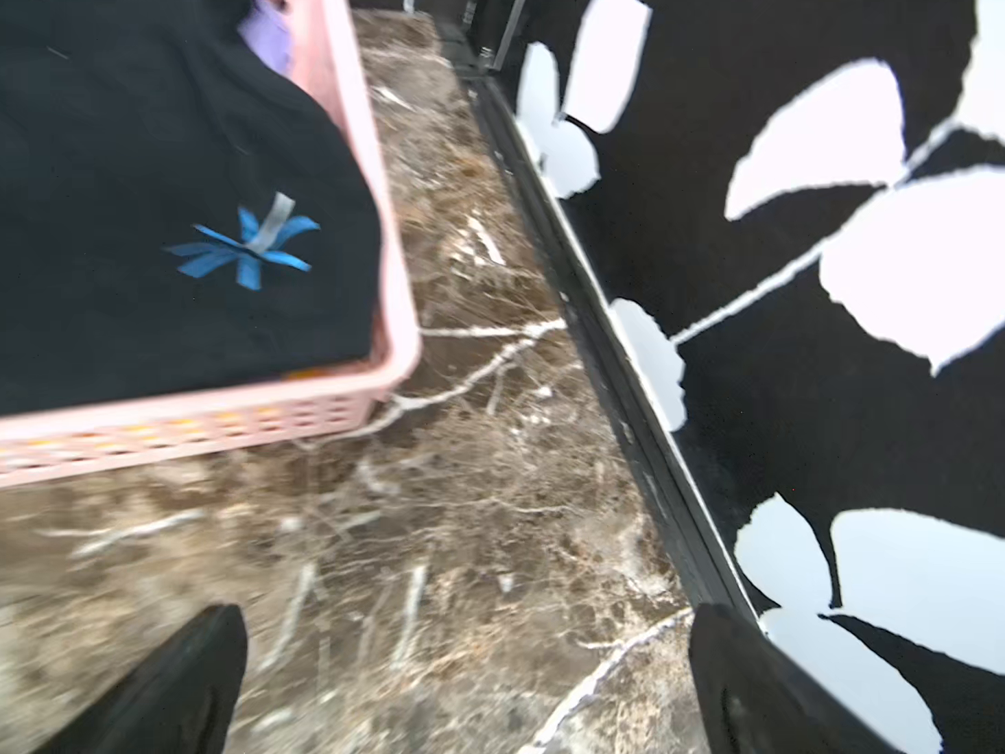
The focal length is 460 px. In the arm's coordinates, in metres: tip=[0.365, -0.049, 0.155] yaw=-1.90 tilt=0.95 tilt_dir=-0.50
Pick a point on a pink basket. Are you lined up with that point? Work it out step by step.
Pink basket: at (254, 406)
Going straight down, the gripper lands at: (393, 615)
Offset right in the picture ≈ -0.062 m
Offset up in the picture ≈ 0.060 m
Picture right, in the arm's axes = (cos(yaw), sin(yaw)) = (cos(-1.90), sin(-1.90)) = (-0.323, -0.946)
Picture up, in the arm's axes = (-sin(yaw), cos(yaw)) = (0.946, -0.323)
Move = offset right × picture right + offset up × picture up = -0.062 × (-0.323, -0.946) + 0.060 × (0.946, -0.323) = (0.077, 0.039) m
Target = tip + move = (0.365, -0.049) + (0.077, 0.039) = (0.442, -0.010) m
Length of the move = √(0.077² + 0.039²) = 0.086 m
Lined up (within 0.02 m)? 0.086 ≥ 0.02, so no
